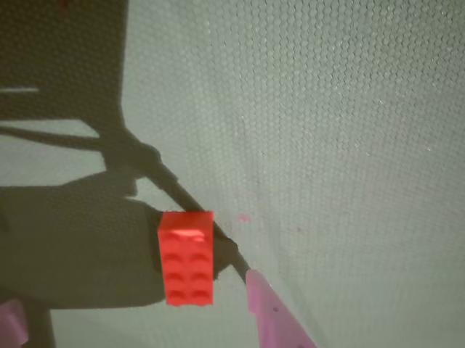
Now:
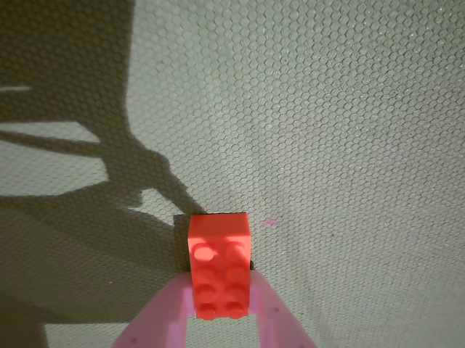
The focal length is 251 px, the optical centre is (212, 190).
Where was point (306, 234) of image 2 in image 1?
[276, 229]
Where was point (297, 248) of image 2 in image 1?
[269, 241]
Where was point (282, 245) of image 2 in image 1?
[256, 239]
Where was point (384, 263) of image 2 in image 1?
[350, 255]
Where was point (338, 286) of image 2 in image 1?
[310, 277]
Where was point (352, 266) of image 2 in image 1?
[320, 258]
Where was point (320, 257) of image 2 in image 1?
[291, 249]
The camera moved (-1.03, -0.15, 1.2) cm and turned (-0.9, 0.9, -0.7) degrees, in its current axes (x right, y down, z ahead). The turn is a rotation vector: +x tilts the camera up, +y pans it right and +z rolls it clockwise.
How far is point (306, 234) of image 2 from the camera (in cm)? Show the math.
Match in image 1: (276, 229)
Lens distortion: small
Without the rotation = (276, 229) rotated by (0.9, -0.9, 0.7) degrees = (271, 226)
Disparity in x = 271 - 306 = -35 px
Pixels from centre = 271 - 212 = 59 px
Depth = (focal length * move right - pixels from centre * move ahead) / disparity = (251 * (-1.03) - 59 * 1.2) / (-35) = (-258.53 - 70.8) / (-35) = -329.33 / (-35) = 9.4 cm
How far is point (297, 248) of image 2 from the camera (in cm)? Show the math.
Match in image 1: (269, 241)
Lens distortion: small
Without the rotation = (269, 241) rotated by (0.9, -0.9, 0.7) degrees = (264, 237)
Disparity in x = 264 - 297 = -33 px
Pixels from centre = 264 - 212 = 52 px
Depth = (focal length * move right - pixels from centre * move ahead) / disparity = (251 * (-1.03) - 52 * 1.2) / (-33) = (-258.53 - 62.4) / (-33) = -320.93 / (-33) = 9.7 cm
